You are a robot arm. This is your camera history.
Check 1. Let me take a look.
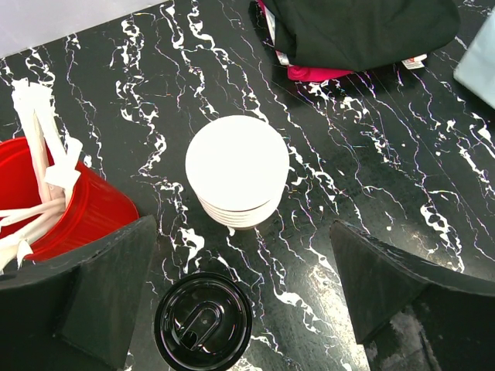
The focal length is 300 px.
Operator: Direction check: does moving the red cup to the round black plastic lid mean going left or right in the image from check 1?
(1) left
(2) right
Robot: 2
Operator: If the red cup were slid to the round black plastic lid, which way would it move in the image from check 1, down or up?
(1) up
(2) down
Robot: 2
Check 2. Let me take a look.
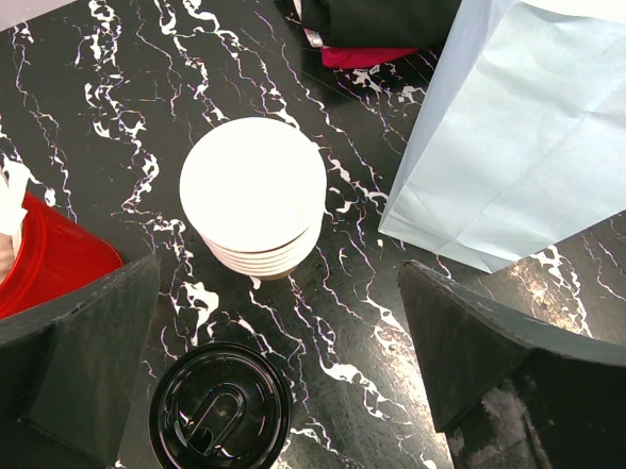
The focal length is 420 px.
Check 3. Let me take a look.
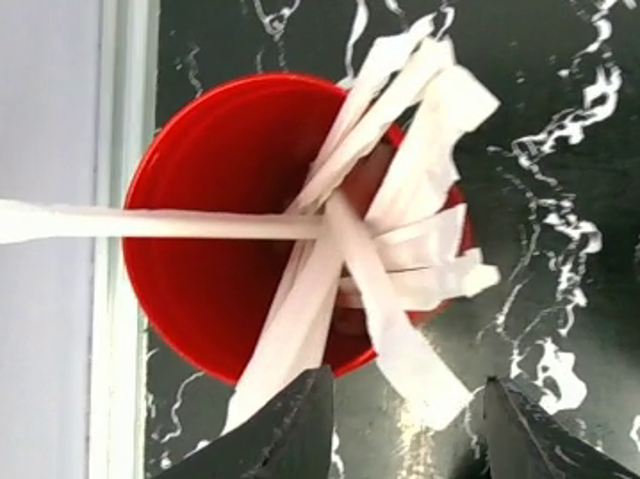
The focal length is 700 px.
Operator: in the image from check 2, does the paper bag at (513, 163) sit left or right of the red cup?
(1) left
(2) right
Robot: 2
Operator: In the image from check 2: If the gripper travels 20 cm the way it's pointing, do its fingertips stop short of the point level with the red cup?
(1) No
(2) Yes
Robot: 1
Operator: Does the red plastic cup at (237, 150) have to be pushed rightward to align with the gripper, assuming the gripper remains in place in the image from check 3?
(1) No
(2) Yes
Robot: 2
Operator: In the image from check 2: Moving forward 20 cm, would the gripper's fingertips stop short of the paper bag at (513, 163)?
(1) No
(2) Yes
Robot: 1
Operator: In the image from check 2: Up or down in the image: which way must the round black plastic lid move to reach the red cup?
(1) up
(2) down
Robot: 1
